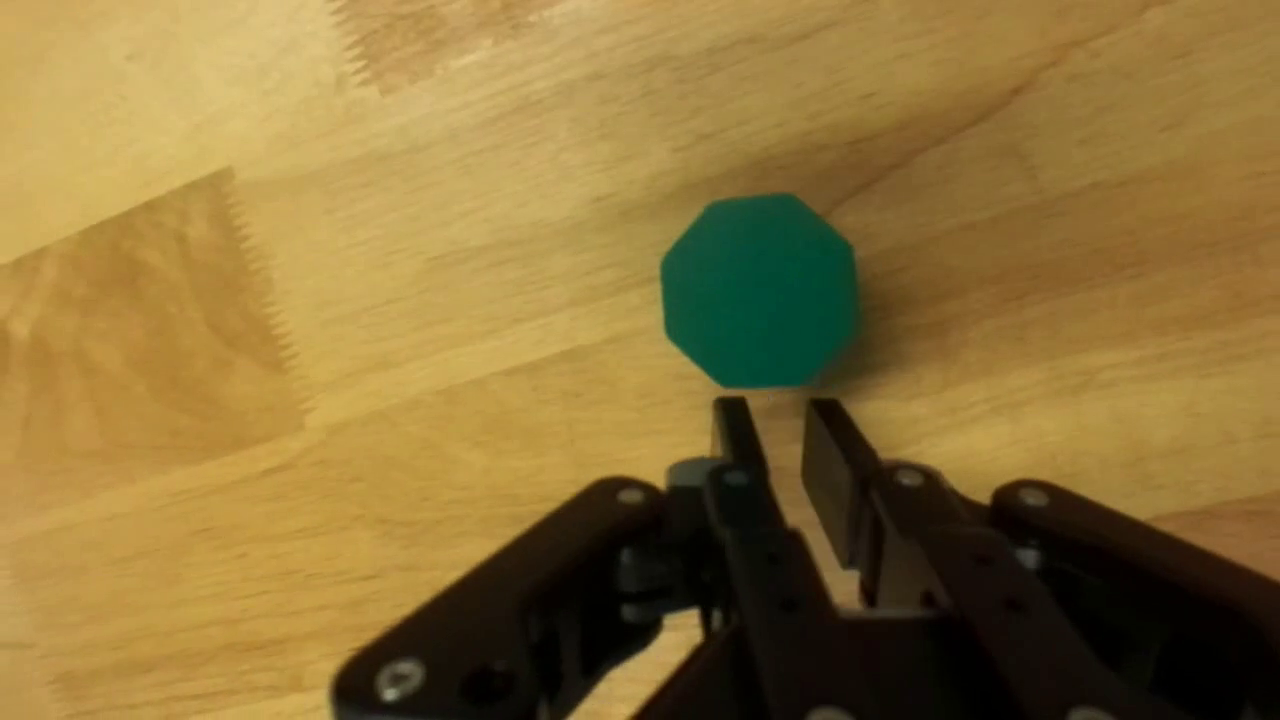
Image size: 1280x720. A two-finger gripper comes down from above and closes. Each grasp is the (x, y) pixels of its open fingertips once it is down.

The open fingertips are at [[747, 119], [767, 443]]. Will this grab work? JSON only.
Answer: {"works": true}

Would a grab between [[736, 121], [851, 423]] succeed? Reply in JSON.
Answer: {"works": true}

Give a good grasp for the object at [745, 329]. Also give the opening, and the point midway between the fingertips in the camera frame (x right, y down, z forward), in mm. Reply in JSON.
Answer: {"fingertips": [[677, 189], [856, 382]], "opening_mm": 61, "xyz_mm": [28, -18, 169]}

